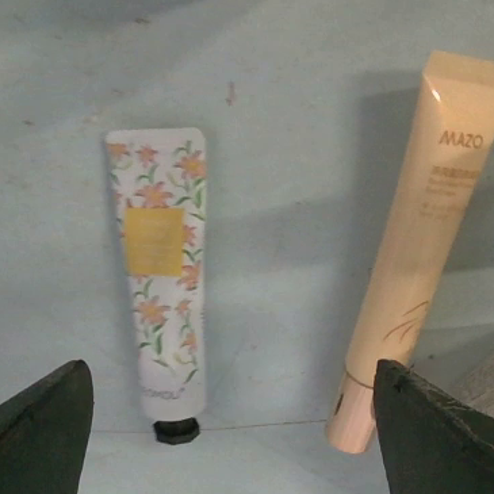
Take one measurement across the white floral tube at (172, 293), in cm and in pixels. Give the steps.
True size ≈ 11.4 cm
Opposite edges: (153, 130), (190, 438)
Size in the image = √((190 − 153)² + (438 − 130)²) = 310 px
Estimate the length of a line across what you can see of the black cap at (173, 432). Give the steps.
True size ≈ 1.7 cm
Opposite edges: (155, 434), (199, 430)
Size in the image = √((199 − 155)² + (434 − 430)²) = 44 px
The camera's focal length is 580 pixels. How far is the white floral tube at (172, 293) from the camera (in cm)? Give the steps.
Distance = focal length × true size ÷ size in the image = 580 × 11.4 ÷ 310 = 21.3 cm
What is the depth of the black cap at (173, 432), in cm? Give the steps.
Distance = focal length × true size ÷ size in the image = 580 × 1.7 ÷ 44 = 22.4 cm
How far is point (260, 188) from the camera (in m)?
0.19
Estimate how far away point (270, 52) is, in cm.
17.4
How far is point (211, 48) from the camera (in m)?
0.18
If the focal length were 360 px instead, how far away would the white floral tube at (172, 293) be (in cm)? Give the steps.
Distance = focal length × true size ÷ size in the image = 360 × 11.4 ÷ 310 = 13.2 cm
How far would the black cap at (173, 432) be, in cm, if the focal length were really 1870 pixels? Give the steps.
Distance = focal length × true size ÷ size in the image = 1870 × 1.7 ÷ 44 = 72.2 cm
